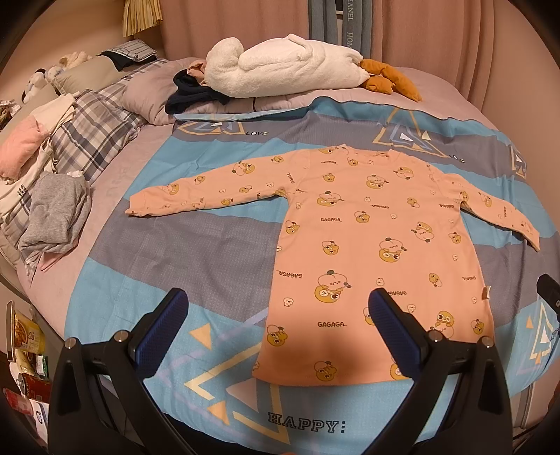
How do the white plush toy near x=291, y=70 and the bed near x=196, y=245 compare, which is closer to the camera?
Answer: the bed
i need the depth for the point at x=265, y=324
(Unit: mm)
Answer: 241 millimetres
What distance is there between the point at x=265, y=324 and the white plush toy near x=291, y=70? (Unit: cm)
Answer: 61.2 centimetres
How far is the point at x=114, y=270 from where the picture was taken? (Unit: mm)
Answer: 295 millimetres
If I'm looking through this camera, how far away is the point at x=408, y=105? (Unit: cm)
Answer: 47.7 centimetres
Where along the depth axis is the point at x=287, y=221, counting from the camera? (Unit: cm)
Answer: 33.7 centimetres
